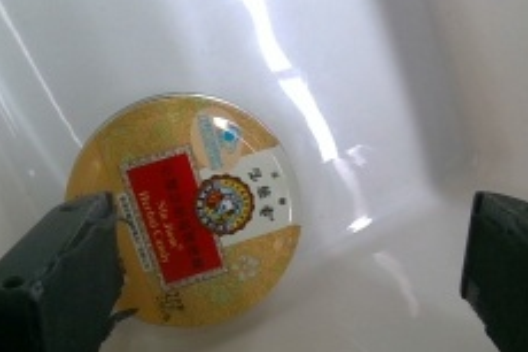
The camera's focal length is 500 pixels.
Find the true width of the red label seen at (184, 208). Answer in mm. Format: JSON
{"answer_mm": 16}
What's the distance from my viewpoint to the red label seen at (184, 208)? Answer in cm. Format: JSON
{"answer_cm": 14.8}
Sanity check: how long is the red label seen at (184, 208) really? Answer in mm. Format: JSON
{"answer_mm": 37}
